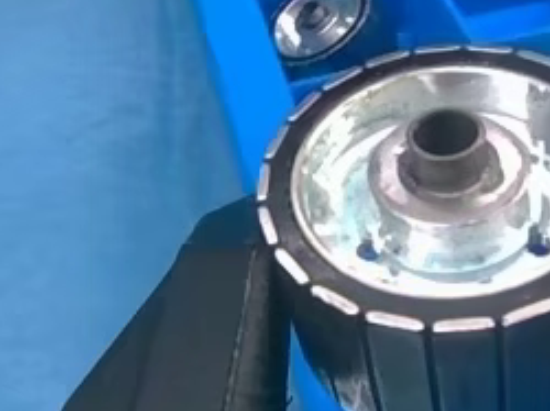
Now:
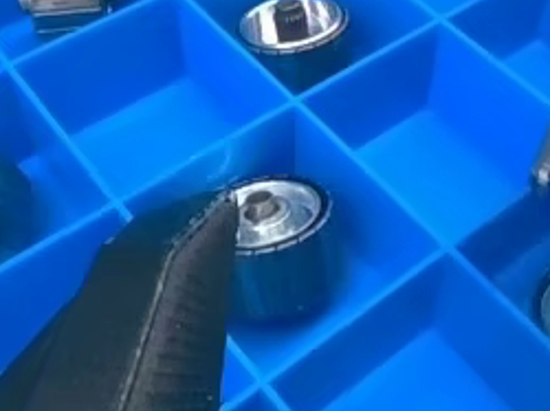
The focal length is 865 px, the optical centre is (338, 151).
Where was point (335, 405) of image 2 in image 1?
out of view
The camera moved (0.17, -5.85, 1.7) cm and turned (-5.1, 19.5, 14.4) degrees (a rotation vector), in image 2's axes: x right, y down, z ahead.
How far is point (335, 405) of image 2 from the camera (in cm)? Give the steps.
Match in image 1: out of view, so can't triangulate
Depth ≈ 20.2 cm
